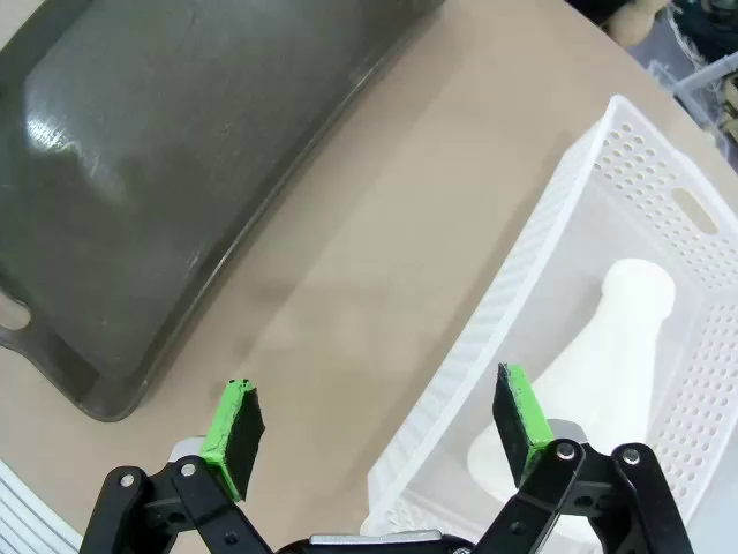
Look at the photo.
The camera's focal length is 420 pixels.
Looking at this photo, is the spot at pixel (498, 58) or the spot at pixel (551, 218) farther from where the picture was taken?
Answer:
the spot at pixel (498, 58)
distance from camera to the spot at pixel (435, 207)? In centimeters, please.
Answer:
around 26.3 cm
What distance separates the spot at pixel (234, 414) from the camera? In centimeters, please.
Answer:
around 11.7 cm
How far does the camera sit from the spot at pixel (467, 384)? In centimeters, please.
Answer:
around 18.2 cm
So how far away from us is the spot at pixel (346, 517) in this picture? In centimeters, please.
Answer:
around 24.2 cm
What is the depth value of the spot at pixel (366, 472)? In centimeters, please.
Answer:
around 24.6 cm
